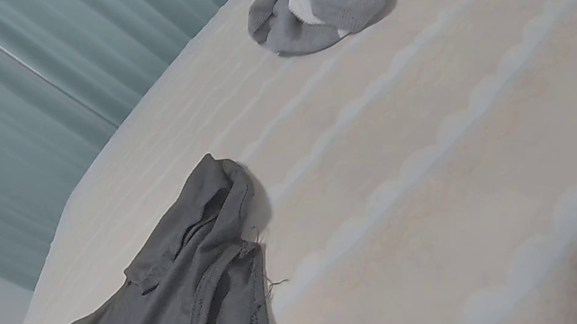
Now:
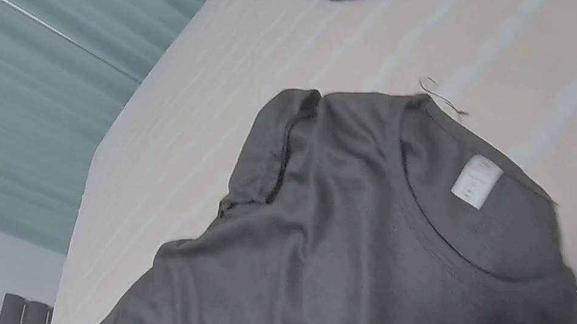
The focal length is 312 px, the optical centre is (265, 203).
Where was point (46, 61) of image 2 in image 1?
[27, 101]
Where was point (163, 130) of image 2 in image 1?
[117, 189]
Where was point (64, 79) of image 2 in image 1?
[45, 120]
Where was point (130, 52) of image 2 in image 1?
[110, 97]
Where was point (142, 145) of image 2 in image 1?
[99, 201]
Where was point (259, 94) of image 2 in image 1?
[194, 165]
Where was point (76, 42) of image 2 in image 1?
[57, 84]
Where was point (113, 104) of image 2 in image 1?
[92, 148]
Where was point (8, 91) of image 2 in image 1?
out of view
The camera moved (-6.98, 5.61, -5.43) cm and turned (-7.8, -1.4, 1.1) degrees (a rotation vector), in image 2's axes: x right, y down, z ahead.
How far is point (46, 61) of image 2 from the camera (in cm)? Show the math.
In image 1: (27, 101)
Lens distortion: too large to triangulate
Estimated depth ≈ 131.3 cm
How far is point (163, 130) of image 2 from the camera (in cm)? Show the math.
In image 1: (117, 189)
Lens distortion: too large to triangulate
Estimated depth ≈ 67.9 cm
